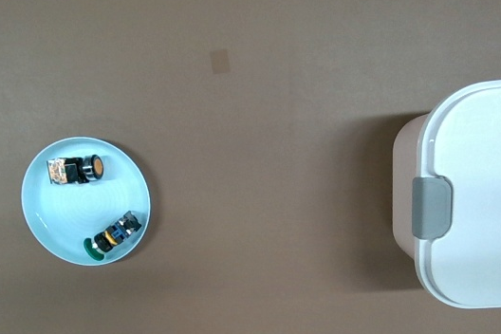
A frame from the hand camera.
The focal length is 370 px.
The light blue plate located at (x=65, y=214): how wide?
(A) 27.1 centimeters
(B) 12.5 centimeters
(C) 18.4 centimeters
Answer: C
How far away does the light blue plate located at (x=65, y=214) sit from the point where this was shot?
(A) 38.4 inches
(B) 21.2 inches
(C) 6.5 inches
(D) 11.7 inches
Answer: B
